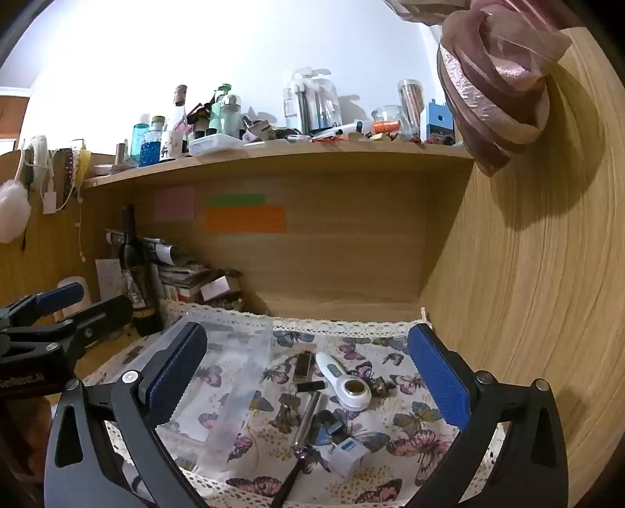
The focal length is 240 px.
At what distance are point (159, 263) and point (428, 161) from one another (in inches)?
22.91

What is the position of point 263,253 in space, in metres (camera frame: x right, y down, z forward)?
(-0.099, -0.014, 0.556)

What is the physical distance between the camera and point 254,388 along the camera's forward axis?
321mm

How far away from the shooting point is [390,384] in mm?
323

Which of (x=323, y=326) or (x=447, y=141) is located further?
(x=323, y=326)

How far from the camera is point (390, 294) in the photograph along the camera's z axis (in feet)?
1.751

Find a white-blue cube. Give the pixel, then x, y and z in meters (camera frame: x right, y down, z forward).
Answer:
(350, 453), at (0.043, 0.190, 0.176)

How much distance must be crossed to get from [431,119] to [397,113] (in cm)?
6.9

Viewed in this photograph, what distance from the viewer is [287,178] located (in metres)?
0.508

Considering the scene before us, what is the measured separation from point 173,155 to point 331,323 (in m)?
0.447

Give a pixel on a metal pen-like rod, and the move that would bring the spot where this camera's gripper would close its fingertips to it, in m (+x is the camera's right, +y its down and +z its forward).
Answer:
(309, 418), offset (0.003, 0.171, 0.135)

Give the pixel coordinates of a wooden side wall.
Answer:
(527, 293)

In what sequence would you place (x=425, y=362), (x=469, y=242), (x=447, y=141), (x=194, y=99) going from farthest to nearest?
(x=194, y=99)
(x=469, y=242)
(x=447, y=141)
(x=425, y=362)

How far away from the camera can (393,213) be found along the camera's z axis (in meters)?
0.494

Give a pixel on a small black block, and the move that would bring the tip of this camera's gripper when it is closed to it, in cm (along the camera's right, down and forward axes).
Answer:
(311, 386), offset (0.6, 15.5, 19.9)

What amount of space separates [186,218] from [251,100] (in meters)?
0.343

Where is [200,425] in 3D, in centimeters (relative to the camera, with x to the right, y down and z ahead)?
(-13.7, 21.4, 23.4)

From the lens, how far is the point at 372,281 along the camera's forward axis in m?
0.535

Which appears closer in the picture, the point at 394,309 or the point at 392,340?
the point at 392,340

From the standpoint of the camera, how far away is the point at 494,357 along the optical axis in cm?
20.5

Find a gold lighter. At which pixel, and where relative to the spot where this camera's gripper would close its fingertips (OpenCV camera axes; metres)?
(303,365), offset (-0.006, 0.141, 0.245)

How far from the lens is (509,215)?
0.634ft
